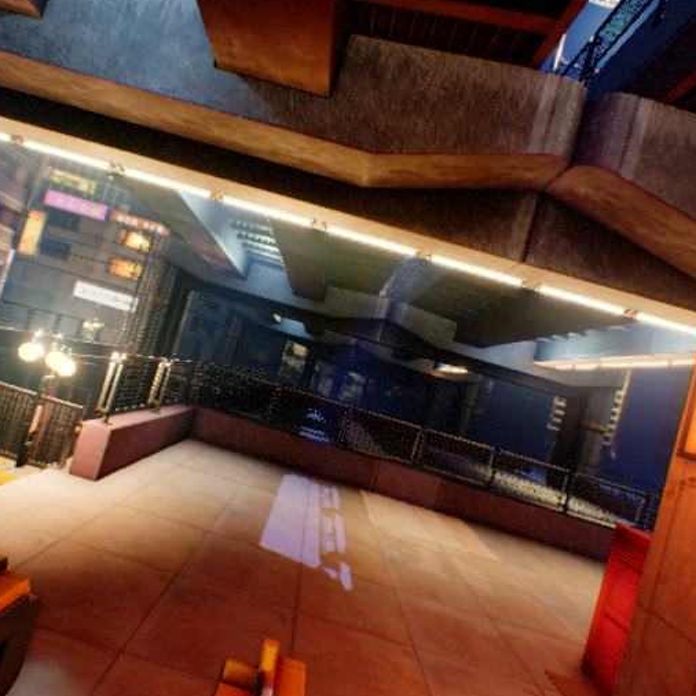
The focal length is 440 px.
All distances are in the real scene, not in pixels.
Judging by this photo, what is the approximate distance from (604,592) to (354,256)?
18825 mm

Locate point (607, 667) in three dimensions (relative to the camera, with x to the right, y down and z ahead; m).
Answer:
(3.22, 4.01, 5.74)

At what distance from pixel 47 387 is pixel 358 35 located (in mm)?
8564

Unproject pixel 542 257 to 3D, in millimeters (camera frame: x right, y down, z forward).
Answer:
(3951, -1840, 9427)

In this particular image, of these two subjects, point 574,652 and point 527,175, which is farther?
point 527,175

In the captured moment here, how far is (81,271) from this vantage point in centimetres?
4060

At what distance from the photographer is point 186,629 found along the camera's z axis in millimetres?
4261

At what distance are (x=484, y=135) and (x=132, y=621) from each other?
8728 mm

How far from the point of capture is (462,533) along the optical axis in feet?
37.4

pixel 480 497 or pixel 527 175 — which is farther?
pixel 480 497

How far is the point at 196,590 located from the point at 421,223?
7668 mm

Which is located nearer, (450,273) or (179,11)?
(179,11)

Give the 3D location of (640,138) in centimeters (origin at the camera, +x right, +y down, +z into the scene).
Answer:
(506, -365, 818)

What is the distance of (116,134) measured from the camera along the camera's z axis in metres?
9.01

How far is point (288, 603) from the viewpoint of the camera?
5375mm

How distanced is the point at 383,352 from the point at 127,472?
48.8 meters

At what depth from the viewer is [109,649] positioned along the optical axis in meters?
3.66

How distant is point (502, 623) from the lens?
22.3 feet

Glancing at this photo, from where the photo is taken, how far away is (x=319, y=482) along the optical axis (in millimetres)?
12073

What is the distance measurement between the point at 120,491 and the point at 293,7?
7.87m

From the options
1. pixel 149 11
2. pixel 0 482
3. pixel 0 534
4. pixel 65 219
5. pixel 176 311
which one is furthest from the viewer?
pixel 65 219

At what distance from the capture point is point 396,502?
491 inches

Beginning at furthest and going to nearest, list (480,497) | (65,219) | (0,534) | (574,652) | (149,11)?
(65,219)
(480,497)
(149,11)
(574,652)
(0,534)
